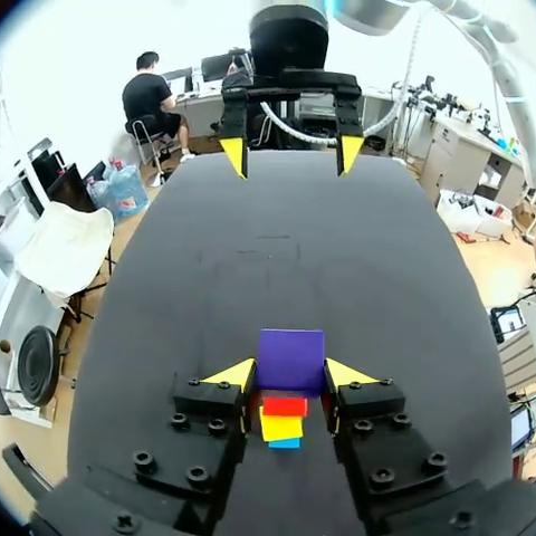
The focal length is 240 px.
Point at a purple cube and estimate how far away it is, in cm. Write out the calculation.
Pixel: (292, 354)
Edges: (257, 359), (323, 362)
Span in the image = √((323 - 257)² + (362 - 359)²) = 66 px
Physical span ≈ 3.0 cm
Distance from the camera = focal length × physical span / span in the image = 240 × 3.0 / 66 = 10.9 cm
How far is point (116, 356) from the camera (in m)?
0.262
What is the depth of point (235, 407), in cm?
6.8
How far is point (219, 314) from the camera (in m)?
0.315
